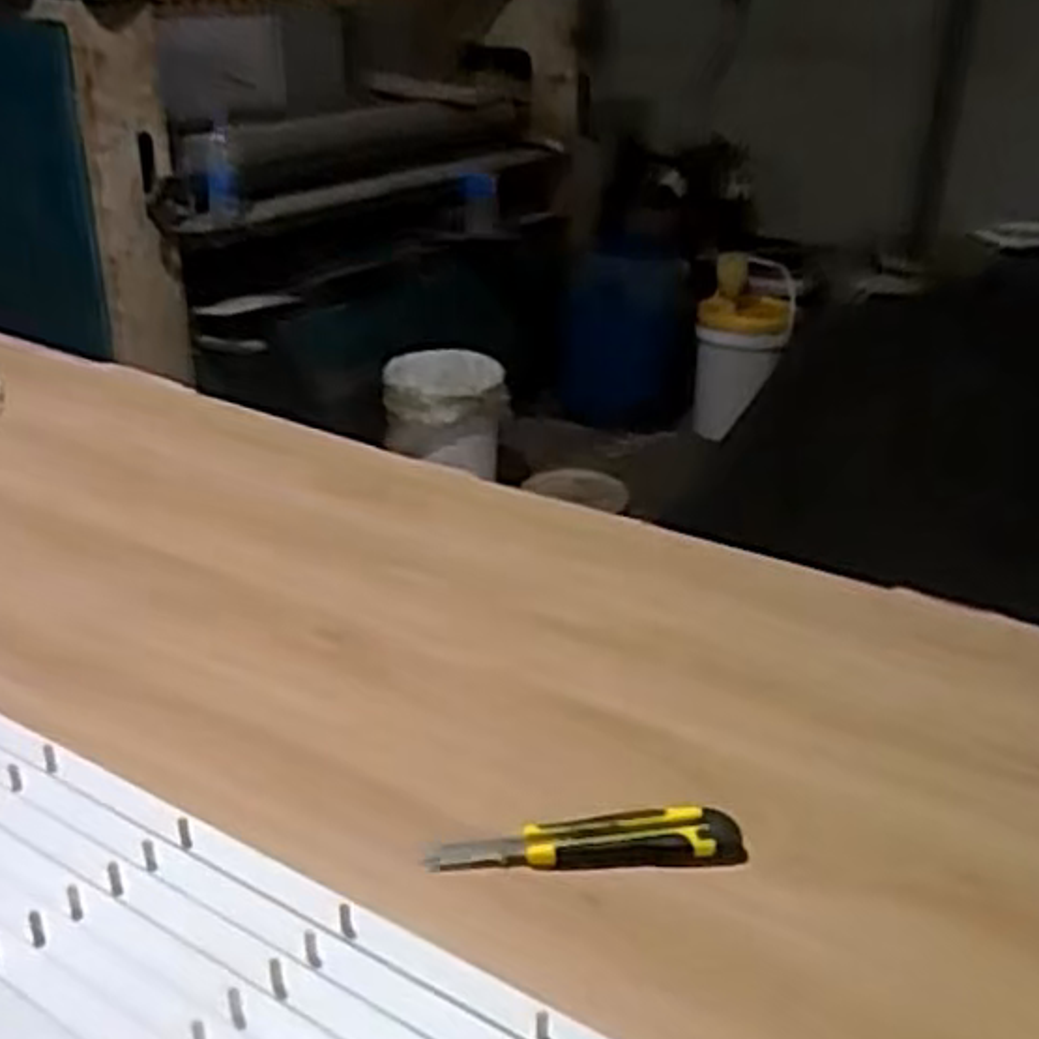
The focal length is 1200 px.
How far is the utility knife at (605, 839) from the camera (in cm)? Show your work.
Opposite edges: (429, 851), (746, 843)
True span across the line of sight ~ 20.8 cm
Span in pixels = sqrt((746 - 429)**2 + (851 - 843)**2) = 317 px
Distance from the camera = focal length * true span / span in pixels = 1200 * 20.8 / 317 = 78.7 cm
